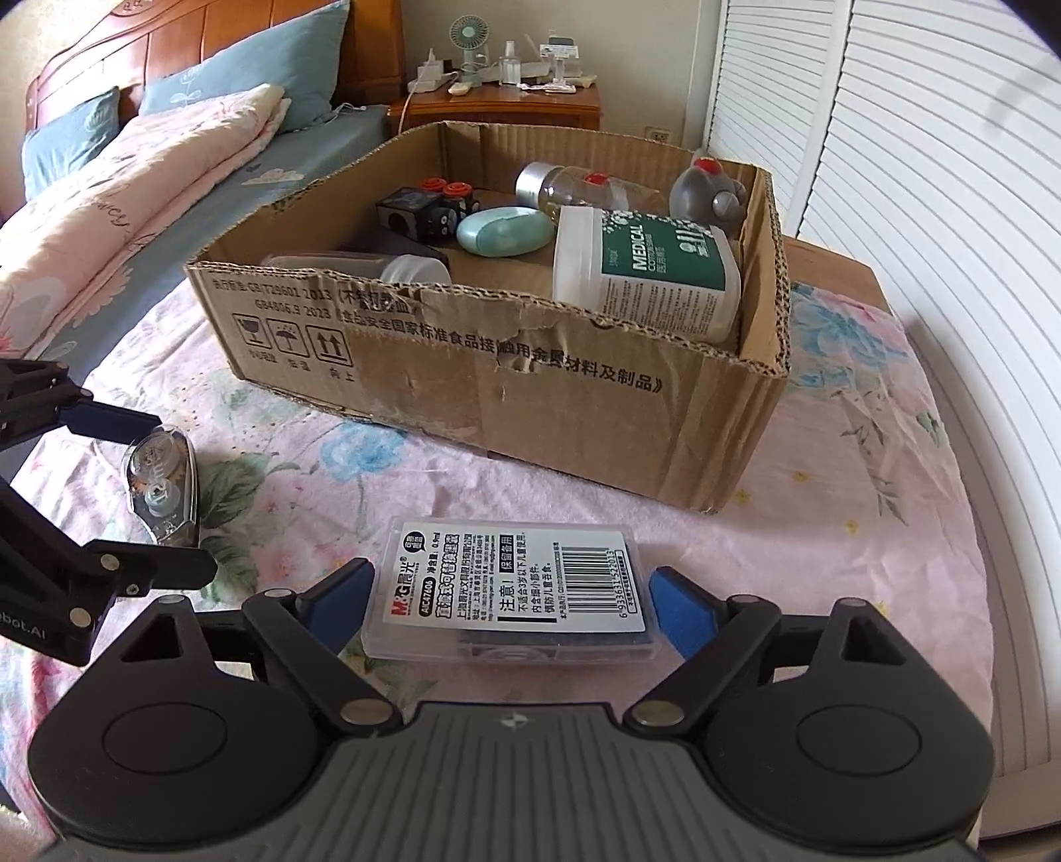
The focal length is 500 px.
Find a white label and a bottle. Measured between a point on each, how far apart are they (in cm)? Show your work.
White label: at (455, 575), depth ≈ 13.6 cm
Bottle: at (547, 187), depth ≈ 28.3 cm
Offset in the image plane ≈ 20.8 cm
Depth offset = 28.3 − 13.6 = 14.7 cm
Distance = √(offset in the image plane² + depth offset²) = √(20.8² + 14.7²) = 25.5 cm
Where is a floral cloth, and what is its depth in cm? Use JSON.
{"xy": [849, 501], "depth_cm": 18.7}
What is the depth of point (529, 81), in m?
1.012
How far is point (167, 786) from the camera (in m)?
0.034
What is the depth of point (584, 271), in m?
0.197
